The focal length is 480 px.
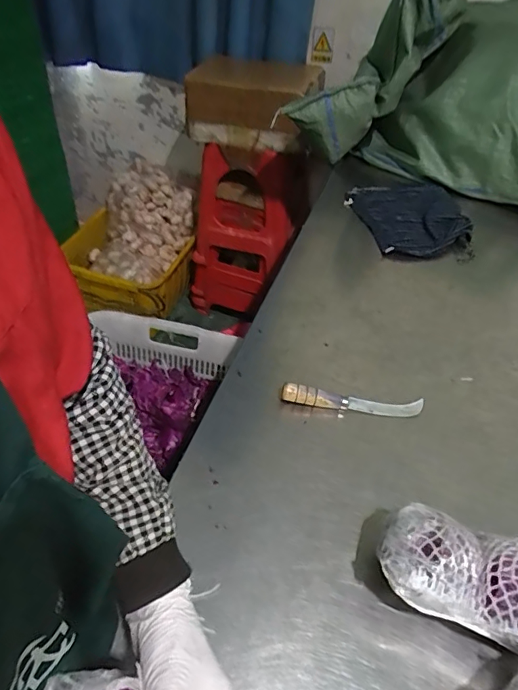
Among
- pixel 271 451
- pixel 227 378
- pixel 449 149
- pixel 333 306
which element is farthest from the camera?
pixel 449 149

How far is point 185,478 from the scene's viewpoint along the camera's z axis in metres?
0.59

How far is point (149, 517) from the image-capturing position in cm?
38.9

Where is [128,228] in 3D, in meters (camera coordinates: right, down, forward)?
(-0.499, -0.448, 1.830)

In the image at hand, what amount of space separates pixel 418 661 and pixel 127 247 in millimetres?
1621

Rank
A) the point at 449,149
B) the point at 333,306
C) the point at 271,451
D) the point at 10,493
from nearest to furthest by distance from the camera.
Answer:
1. the point at 10,493
2. the point at 271,451
3. the point at 333,306
4. the point at 449,149

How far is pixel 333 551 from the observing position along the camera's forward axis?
1.782 ft

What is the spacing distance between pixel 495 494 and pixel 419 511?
202mm

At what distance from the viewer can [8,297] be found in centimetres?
22.3

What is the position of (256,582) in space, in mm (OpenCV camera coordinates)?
(-2, 253, 508)

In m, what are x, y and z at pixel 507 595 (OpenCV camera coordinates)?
(0.229, 0.231, 0.440)

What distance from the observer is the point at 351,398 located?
2.295 feet

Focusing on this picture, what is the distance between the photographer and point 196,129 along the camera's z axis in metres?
1.47

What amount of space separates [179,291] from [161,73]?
2.602 ft

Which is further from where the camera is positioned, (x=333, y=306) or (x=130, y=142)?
(x=130, y=142)

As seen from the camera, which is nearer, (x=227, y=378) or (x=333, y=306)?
(x=227, y=378)

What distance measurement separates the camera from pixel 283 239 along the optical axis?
169.0cm

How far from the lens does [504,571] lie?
0.46m

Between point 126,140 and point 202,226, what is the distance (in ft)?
1.89

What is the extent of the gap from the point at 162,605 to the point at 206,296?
1.59 m

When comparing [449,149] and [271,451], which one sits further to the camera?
[449,149]

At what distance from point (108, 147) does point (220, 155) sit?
0.74 m

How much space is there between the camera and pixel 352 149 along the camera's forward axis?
1.30 meters
